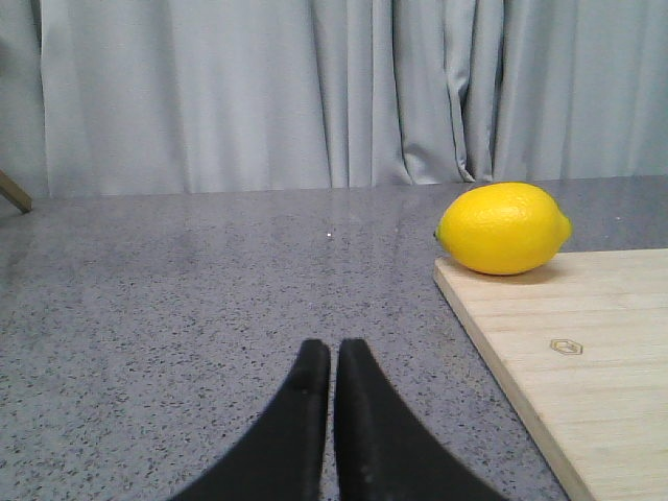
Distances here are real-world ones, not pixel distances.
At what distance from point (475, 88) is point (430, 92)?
0.06 metres

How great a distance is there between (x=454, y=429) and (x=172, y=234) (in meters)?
0.38

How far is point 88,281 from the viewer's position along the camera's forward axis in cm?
43.0

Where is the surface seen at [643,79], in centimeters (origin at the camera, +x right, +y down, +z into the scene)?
(42.4, -20.5, 71.3)

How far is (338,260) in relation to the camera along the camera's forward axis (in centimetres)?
46.1

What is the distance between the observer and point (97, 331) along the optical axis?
1.151 feet

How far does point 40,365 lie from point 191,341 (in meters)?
0.09

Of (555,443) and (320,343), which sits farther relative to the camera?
(555,443)

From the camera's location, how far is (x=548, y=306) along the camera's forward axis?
33.1 centimetres

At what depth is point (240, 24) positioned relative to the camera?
654 mm

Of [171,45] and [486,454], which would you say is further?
[171,45]

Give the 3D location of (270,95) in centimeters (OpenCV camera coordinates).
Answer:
(-8.3, -17.5, 67.4)

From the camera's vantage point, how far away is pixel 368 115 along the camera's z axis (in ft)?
2.26

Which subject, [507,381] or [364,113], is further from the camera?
[364,113]

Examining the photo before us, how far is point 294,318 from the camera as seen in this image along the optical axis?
361mm

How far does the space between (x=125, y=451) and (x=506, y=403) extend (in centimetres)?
18.9

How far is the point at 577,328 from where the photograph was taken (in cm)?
30.4
